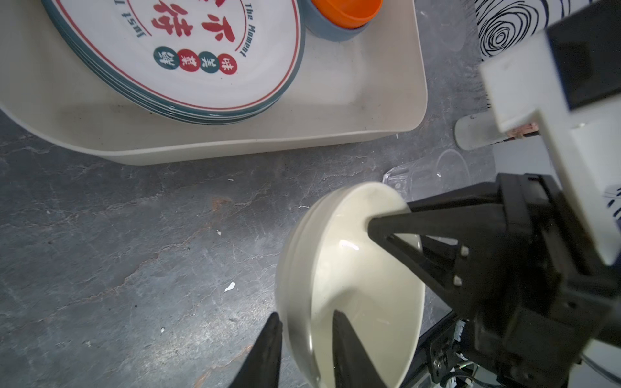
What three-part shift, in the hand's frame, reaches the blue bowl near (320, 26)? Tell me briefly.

17 millimeters to the right, 140 millimeters up and 241 millimeters forward.

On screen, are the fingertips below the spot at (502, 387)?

No.

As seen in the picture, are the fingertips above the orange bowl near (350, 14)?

No.

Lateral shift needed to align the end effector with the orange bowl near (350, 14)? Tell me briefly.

54 millimeters to the right, roughly.

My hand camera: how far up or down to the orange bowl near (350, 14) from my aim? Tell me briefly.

154 millimeters up in the tool frame.

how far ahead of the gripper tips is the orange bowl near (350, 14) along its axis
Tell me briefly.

258 millimeters ahead.

